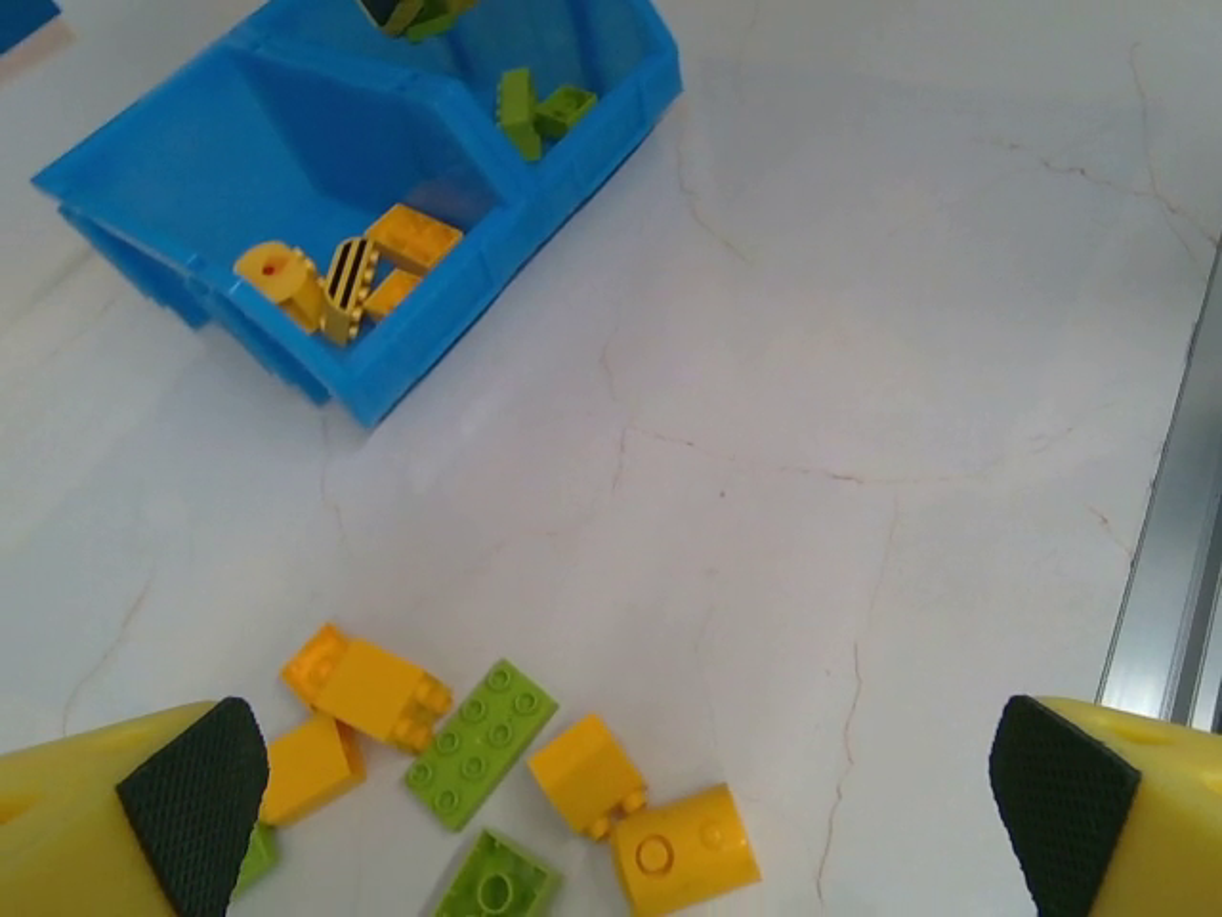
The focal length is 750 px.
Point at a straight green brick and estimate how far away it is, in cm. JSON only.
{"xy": [569, 104], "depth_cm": 50.9}
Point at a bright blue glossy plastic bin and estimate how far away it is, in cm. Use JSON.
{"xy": [312, 123], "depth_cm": 47.6}
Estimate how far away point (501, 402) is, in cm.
41.2
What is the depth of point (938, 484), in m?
0.34
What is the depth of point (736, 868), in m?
0.25
